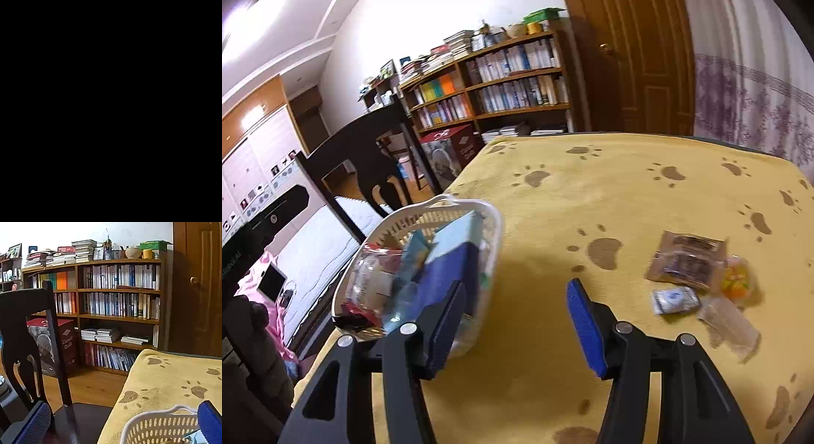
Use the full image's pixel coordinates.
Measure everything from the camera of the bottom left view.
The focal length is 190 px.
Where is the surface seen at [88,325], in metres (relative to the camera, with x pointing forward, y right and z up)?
(1.957, -0.236, 0.081)

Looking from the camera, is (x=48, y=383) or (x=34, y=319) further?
(x=34, y=319)

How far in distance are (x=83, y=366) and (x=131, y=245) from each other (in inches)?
53.81

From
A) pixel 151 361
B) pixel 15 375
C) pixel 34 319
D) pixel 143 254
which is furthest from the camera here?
pixel 34 319

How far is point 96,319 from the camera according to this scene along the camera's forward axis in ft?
6.40

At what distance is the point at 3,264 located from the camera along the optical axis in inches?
89.73

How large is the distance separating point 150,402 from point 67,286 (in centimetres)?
177.9

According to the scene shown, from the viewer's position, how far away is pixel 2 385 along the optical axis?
103.5cm

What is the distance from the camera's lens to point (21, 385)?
23.28 inches

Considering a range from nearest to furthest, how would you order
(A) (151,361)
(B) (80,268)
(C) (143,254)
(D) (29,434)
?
(D) (29,434) → (A) (151,361) → (C) (143,254) → (B) (80,268)

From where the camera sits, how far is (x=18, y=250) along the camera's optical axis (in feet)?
7.41

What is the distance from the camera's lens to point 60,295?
1965 millimetres

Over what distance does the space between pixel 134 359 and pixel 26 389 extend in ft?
4.27

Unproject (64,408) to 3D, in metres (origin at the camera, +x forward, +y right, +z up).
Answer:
(0.764, -0.212, -0.330)

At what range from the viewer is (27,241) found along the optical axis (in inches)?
84.94

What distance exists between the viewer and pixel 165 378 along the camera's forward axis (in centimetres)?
41.2

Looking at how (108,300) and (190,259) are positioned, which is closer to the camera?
(190,259)

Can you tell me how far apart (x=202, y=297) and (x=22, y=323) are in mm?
1507

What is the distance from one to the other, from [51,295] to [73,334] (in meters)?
1.18

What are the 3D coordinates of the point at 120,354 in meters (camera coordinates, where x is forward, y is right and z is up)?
(1.835, 0.095, -0.206)

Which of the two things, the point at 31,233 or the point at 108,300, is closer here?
the point at 108,300

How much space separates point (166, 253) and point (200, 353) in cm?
100.2

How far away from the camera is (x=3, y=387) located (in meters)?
1.03
